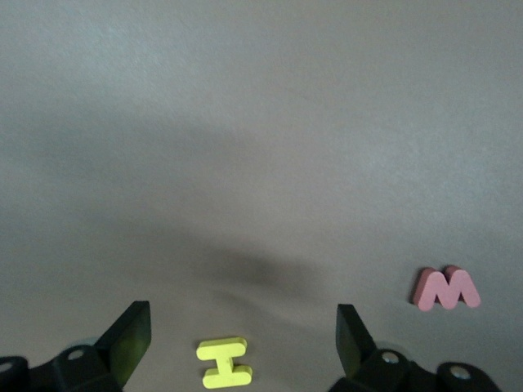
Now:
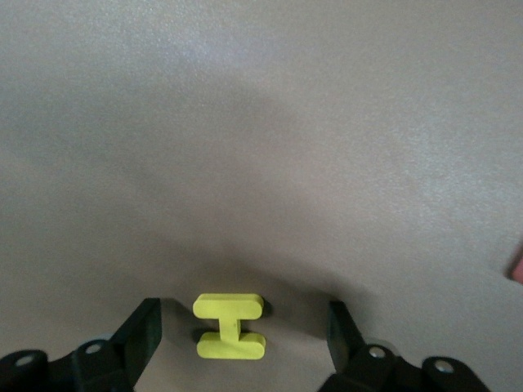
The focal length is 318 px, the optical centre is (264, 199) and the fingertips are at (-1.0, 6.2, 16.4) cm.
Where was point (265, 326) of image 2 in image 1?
[250, 359]
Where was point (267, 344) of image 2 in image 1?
[253, 372]
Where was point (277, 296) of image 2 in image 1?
[256, 339]
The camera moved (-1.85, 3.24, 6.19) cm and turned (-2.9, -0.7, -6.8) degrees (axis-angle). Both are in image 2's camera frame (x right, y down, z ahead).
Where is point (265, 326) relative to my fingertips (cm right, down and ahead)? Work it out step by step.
Same point in image 1: (250, 359)
Lens distortion: small
Without the rotation = (250, 359) rotated by (2.9, 0.7, 6.8) degrees = (237, 337)
Disparity in x = 237 − 265 = -28 px
Pixels from centre = 237 − 264 = -27 px
Depth = (focal length × move right − pixels from centre × move ahead) ÷ disparity = (318 × (-1.85) − (-27) × 6.19) ÷ (-28) = (-588.3 − (-167.13)) ÷ (-28) = -421.17 ÷ (-28) = 15.0 cm
Right of the camera = (x − centre x) × depth ÷ focal length = (265 − 264) × 15.0 ÷ 318 = 0.0 cm
Down from the camera = (y − centre y) × depth ÷ focal length = (326 − 199) × 15.0 ÷ 318 = 6.0 cm
From the fingertips = (right, down, depth) − fingertips = (0.0, 6.0, 15.0) − (-1.0, 6.2, 16.4) = (1.0, -0.2, -1.4) cm
Between the fingers? yes
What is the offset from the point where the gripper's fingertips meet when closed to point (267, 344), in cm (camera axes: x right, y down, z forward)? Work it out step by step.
Same point in image 1: (253, 372)
Lens distortion: small
Without the rotation = (253, 372) rotated by (2.9, 0.7, 6.8) degrees = (238, 349)
Disparity in x = 238 − 267 = -29 px
Pixels from centre = 238 − 264 = -26 px
Depth = (focal length × move right − pixels from centre × move ahead) ÷ disparity = (318 × (-1.85) − (-26) × 6.19) ÷ (-29) = (-588.3 − (-160.94)) ÷ (-29) = -427.36 ÷ (-29) = 14.7 cm
Right of the camera = (x − centre x) × depth ÷ focal length = (267 − 264) × 14.7 ÷ 318 = 0.1 cm
Down from the camera = (y − centre y) × depth ÷ focal length = (344 − 199) × 14.7 ÷ 318 = 6.7 cm
From the fingertips = (right, down, depth) − fingertips = (0.1, 6.7, 14.7) − (-1.0, 6.2, 16.4) = (1.1, 0.5, -1.7) cm
Between the fingers? yes
